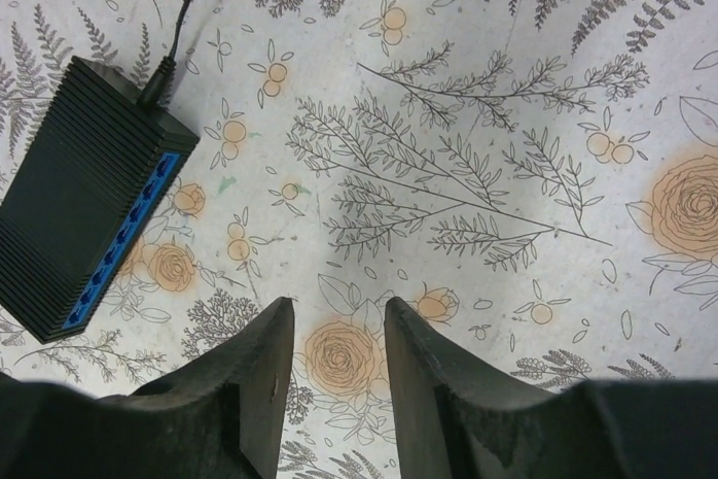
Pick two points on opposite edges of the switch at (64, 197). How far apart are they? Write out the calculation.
Actual span ≈ 6.9 cm
Opposite edges: (19, 170), (134, 240)
Span in the image = √((134 − 19)² + (240 − 170)²) = 135 px
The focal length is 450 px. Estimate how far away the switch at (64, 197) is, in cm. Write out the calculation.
Depth = focal length × actual span ÷ span in the image = 450 × 6.9 ÷ 135 = 23.0 cm
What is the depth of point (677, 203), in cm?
18.2
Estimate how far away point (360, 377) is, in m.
0.226
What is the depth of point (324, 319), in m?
0.227
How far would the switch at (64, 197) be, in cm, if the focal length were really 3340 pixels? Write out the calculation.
Depth = focal length × actual span ÷ span in the image = 3340 × 6.9 ÷ 135 = 170.7 cm
